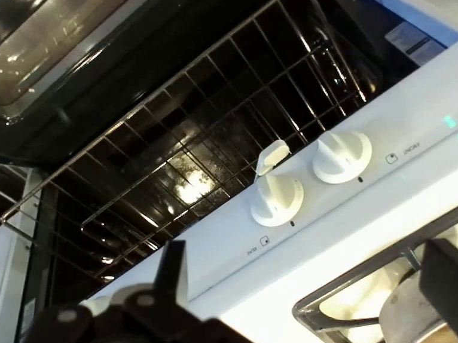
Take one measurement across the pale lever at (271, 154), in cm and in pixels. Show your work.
Physical span ≈ 4.4 cm
Edge pixels: (255, 170), (285, 143)
Span in pixels = √((285 − 255)² + (170 − 143)²) = 40 px
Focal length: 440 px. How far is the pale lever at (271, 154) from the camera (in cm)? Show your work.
Depth = focal length × physical span ÷ span in pixels = 440 × 4.4 ÷ 40 = 48.4 cm
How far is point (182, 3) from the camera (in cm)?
68.7
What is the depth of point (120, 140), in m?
0.894
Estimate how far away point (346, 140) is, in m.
0.424
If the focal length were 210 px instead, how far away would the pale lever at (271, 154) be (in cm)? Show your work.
Depth = focal length × physical span ÷ span in pixels = 210 × 4.4 ÷ 40 = 23.1 cm
